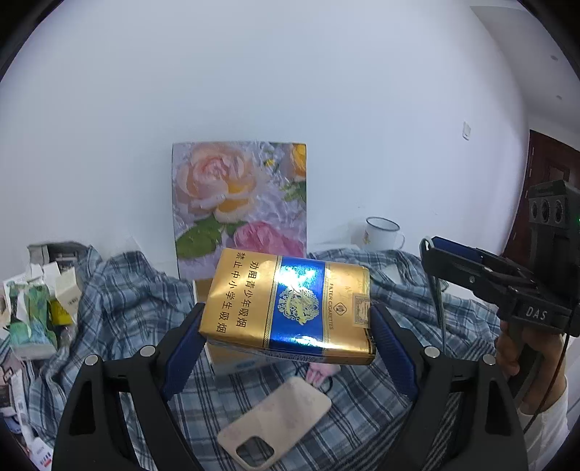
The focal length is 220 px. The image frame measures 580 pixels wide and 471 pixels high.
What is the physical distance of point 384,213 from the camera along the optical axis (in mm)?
748

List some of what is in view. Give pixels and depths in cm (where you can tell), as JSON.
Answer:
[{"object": "shirt", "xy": [127, 308], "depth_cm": 31.8}, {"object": "box", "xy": [218, 359]}]

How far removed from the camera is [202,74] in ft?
1.167

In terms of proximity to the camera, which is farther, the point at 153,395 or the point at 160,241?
the point at 160,241

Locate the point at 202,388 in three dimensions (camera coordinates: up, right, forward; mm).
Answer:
(-201, -122, 247)

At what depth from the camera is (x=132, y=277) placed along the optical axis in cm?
36.4

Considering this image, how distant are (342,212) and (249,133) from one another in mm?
364

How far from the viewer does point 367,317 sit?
10.5cm

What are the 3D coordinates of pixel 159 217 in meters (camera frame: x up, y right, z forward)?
(0.064, -0.306, 0.459)

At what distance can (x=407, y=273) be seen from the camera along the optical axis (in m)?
0.535

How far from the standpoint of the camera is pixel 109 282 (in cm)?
29.9

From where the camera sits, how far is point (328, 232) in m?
0.686

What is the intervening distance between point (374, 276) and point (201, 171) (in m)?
0.436

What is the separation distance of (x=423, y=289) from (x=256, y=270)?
17.93 inches

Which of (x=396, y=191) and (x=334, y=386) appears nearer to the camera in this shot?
(x=334, y=386)

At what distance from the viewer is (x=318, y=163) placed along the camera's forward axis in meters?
0.571

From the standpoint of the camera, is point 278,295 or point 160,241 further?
point 160,241

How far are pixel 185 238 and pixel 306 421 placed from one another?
399 millimetres
